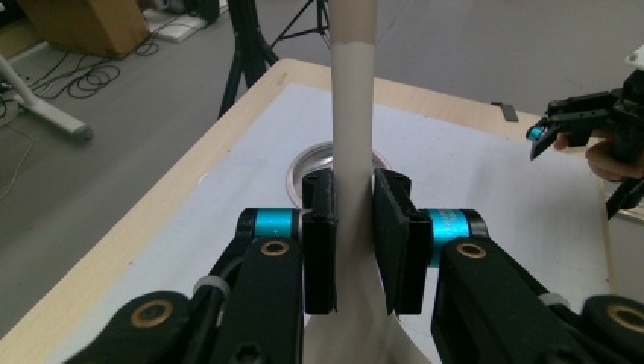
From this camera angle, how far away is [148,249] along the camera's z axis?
15.58 inches

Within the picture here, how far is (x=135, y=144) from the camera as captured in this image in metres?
1.425

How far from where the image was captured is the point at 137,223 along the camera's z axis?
17.23 inches

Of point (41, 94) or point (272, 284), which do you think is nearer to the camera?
point (272, 284)

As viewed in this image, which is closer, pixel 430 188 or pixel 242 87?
pixel 430 188

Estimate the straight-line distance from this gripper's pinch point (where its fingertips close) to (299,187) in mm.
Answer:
336

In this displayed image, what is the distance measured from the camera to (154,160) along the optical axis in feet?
4.487

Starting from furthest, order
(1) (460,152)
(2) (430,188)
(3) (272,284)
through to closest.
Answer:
1. (1) (460,152)
2. (2) (430,188)
3. (3) (272,284)

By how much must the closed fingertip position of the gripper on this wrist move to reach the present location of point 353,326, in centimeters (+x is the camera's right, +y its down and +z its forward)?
(0.0, 3.9, -0.9)

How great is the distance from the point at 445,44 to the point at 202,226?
1.885 metres

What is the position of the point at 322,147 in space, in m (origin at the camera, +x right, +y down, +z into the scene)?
(0.001, -0.051, 0.489)

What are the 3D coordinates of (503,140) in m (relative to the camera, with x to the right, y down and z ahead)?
(0.279, -0.064, 0.504)

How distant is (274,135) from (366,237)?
43.0cm

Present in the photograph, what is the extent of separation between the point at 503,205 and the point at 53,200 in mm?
1495

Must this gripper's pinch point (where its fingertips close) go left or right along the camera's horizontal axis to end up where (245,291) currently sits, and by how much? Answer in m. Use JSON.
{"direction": "left", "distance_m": 0.023}

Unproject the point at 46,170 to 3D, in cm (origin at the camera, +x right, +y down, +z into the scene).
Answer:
(-112.7, -4.6, 133.5)

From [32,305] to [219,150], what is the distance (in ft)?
3.150

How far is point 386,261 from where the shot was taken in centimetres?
8.8

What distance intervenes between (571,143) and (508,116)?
0.212m

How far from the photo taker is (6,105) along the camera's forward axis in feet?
5.274

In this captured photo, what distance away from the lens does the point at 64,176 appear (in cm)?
131.4

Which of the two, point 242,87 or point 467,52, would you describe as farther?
point 467,52

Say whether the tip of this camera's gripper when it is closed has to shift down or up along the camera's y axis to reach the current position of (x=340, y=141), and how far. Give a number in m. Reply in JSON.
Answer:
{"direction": "up", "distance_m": 0.020}

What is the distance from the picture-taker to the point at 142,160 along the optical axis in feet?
4.489

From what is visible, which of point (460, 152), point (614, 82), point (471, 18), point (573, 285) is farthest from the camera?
point (471, 18)

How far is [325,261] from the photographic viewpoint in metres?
0.077

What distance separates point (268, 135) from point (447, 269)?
472 mm
